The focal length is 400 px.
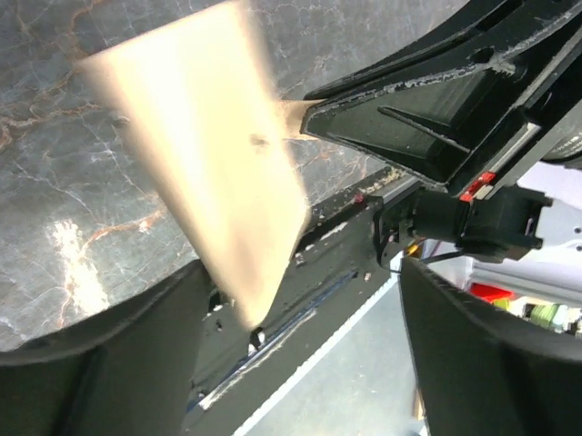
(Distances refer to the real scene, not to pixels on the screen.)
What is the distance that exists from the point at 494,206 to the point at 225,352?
318 millimetres

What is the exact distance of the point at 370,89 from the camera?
17.0cm

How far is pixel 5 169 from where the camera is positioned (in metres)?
0.18

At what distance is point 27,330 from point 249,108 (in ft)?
0.51

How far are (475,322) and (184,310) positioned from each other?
3.11 inches

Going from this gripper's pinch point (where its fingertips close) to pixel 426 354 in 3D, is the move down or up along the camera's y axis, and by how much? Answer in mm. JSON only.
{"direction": "down", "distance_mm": 21}

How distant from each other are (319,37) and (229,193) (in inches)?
9.26

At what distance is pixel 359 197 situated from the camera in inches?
16.81

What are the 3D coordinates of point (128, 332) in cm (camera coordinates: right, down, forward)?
(-3.4, 2.4, 8.3)

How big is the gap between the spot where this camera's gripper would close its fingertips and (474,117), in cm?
10.9

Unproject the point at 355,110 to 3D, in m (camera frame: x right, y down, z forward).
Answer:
(0.029, -0.048, 0.175)

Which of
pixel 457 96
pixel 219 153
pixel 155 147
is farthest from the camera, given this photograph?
pixel 457 96

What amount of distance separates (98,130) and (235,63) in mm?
96

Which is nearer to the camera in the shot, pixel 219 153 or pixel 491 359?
pixel 491 359

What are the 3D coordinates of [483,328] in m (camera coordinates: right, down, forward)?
(0.040, 0.023, 0.080)

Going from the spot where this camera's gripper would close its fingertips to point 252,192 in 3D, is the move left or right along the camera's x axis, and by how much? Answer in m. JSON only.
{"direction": "left", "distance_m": 0.020}

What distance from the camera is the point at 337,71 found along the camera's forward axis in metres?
0.35

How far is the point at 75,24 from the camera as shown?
0.625 feet

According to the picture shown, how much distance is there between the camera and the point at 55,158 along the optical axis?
0.19m

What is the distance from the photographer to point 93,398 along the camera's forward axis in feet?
0.23

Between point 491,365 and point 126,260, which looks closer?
point 491,365

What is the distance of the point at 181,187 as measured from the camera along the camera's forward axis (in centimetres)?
12.2

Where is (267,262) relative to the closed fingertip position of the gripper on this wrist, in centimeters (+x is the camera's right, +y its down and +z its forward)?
(-1.4, -0.1, 1.3)

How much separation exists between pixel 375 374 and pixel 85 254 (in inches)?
16.55

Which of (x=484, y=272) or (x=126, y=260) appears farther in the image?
(x=484, y=272)

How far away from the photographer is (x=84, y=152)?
0.20 m

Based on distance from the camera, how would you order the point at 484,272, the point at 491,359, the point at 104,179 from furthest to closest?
1. the point at 484,272
2. the point at 104,179
3. the point at 491,359
